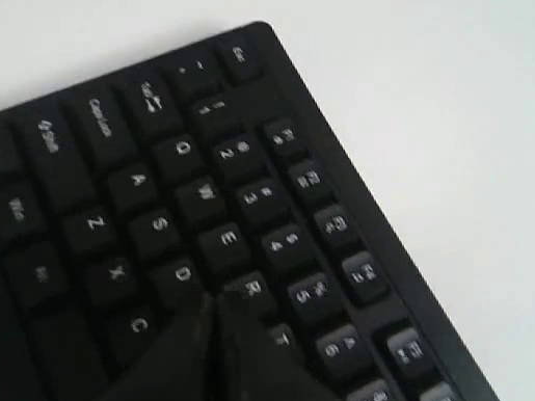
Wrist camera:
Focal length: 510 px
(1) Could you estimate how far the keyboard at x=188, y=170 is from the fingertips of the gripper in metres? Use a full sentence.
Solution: The keyboard is located 0.074 m from the end effector's fingertips.
